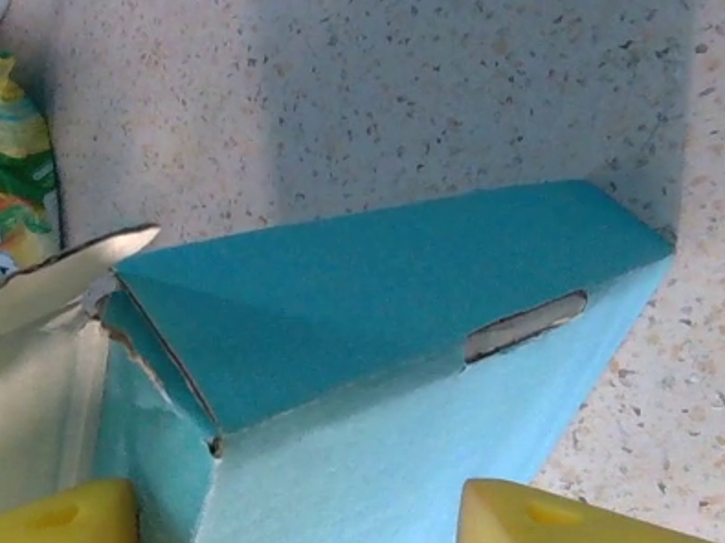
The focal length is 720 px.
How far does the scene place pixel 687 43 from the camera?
0.16m

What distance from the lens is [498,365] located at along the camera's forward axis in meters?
0.12

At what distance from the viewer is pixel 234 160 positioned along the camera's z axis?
266 millimetres

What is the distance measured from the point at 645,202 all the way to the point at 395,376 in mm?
105

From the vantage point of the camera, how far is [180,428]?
0.07 meters

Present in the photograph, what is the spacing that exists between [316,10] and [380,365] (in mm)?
168

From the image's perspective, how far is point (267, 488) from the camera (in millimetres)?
81

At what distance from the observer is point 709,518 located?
174 millimetres

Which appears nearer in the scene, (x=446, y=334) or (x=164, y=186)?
(x=446, y=334)

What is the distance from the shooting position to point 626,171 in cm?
17.2

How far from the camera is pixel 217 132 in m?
0.27

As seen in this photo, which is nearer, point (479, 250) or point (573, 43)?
point (479, 250)

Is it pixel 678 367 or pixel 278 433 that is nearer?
pixel 278 433

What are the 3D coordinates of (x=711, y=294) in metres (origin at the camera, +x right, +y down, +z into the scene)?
(0.076, 0.005, 0.165)

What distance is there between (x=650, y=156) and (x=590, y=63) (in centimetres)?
2.6

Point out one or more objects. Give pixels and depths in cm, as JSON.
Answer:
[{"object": "box", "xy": [362, 358], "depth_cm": 8.7}]

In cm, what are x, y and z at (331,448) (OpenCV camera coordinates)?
(-0.4, 2.1, 8.7)

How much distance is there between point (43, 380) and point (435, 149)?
0.459 ft
